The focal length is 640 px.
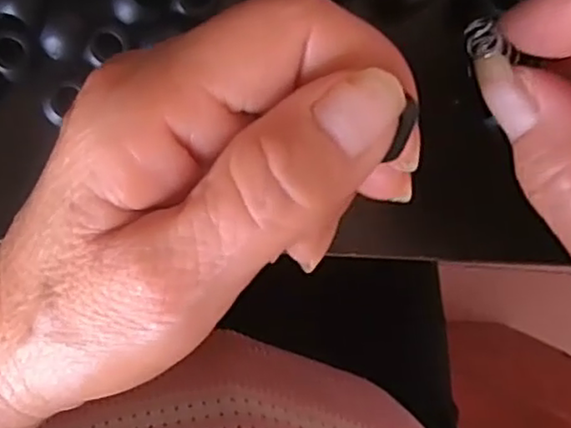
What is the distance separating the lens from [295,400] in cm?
31.4

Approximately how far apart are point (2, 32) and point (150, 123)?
2.99 inches

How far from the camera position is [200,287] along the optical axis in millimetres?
121

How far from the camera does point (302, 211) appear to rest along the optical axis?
119 mm

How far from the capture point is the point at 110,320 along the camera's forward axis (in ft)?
0.405

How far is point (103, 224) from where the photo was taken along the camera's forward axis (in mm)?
123

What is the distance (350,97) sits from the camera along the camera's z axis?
12.3cm

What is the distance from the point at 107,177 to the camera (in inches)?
4.81

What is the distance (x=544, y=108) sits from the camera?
0.541 feet

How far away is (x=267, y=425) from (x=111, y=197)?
0.194 meters

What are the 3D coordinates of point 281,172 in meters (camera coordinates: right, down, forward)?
(-0.002, -0.007, 0.118)

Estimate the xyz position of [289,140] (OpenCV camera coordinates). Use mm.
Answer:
(0, -13, 120)

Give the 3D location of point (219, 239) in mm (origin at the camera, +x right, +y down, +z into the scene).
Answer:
(-13, 5, 119)

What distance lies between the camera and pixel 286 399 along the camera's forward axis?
1.020ft
